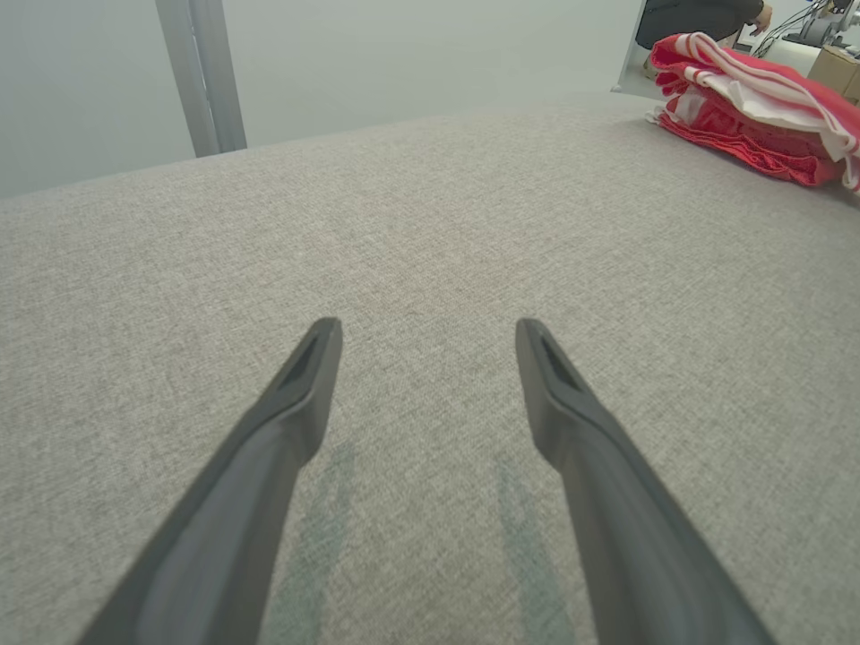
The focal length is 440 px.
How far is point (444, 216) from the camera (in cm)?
23.6
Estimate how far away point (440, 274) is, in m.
0.196
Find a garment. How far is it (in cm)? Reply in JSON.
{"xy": [751, 110], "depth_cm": 32.9}
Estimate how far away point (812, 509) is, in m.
0.131
